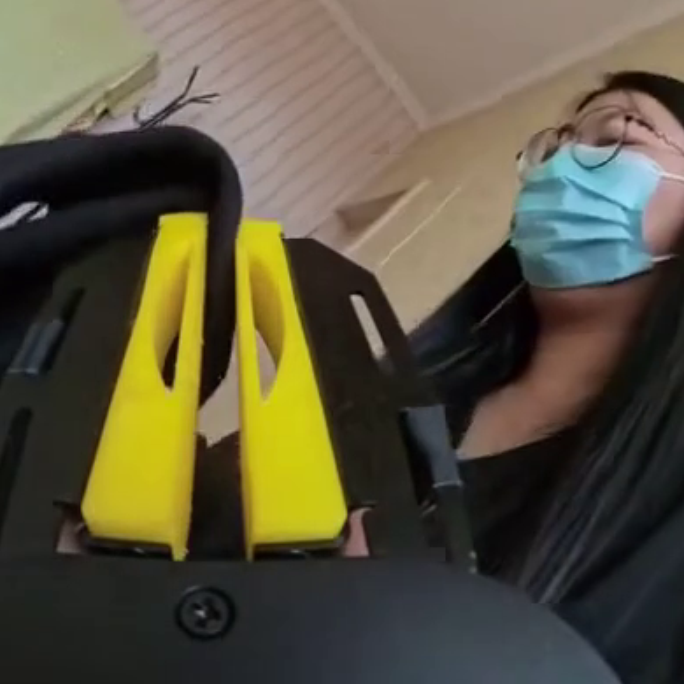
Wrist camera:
What's the as-the-crow-flies distance from the spot at pixel (316, 181) to the spot at pixel (125, 72), in feet? Digits only.
Answer:
4.2
What's the as-the-crow-flies distance from the spot at pixel (635, 37) to the spot at pixel (188, 71), in feet? Digits only.
Answer:
7.5
What's the as-the-crow-flies distance from the spot at pixel (472, 242) to the spot at pixel (539, 30), in feet? Digits only.
Answer:
4.7
